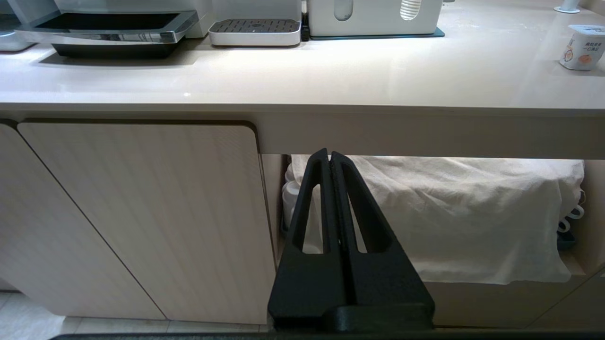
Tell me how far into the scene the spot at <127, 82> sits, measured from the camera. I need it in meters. Around 0.522 m.
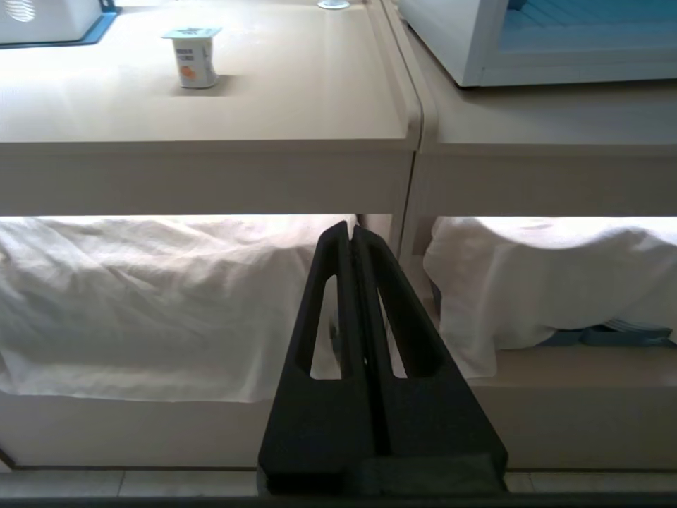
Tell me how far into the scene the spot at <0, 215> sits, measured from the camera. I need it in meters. Around 0.528 m.
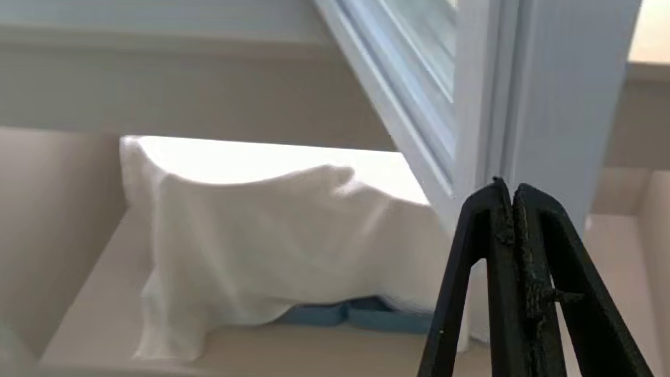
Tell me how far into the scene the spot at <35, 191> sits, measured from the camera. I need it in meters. Around 0.900 m.
